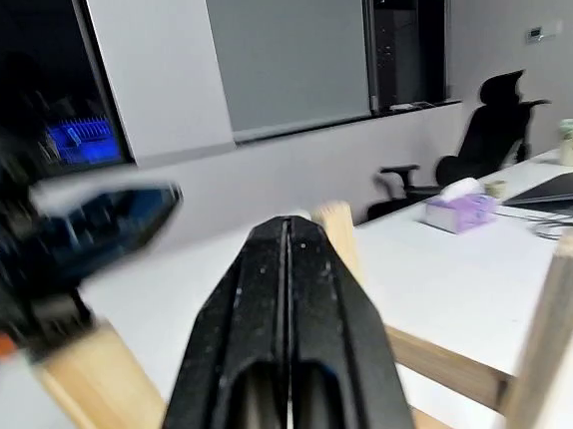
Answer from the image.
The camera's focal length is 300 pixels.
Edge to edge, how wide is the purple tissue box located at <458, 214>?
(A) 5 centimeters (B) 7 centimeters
(B) 7 centimeters
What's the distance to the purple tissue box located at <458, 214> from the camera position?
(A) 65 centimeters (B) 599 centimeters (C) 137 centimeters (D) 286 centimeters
(A) 65 centimeters
